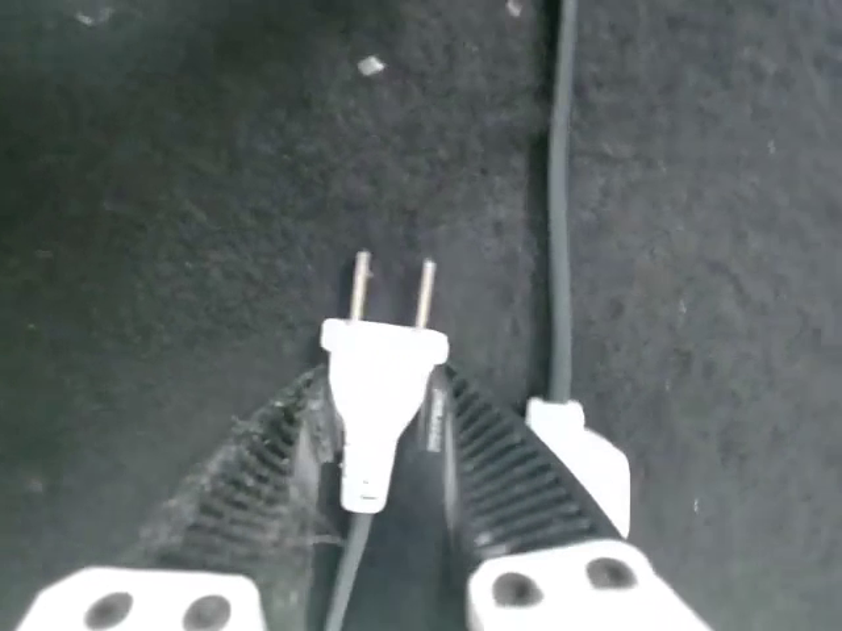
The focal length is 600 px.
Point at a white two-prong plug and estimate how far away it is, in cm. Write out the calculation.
Position in the image: (382, 364)
Endpoints: (330, 387), (430, 374)
Apparent size = sqrt((430 - 330)**2 + (387 - 374)**2) = 101 px
Physical size ~ 1.9 cm
Depth = focal length * physical size / apparent size = 600 * 1.9 / 101 = 11.3 cm
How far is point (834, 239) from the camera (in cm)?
13.5
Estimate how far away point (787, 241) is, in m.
0.133
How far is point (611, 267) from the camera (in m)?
0.128
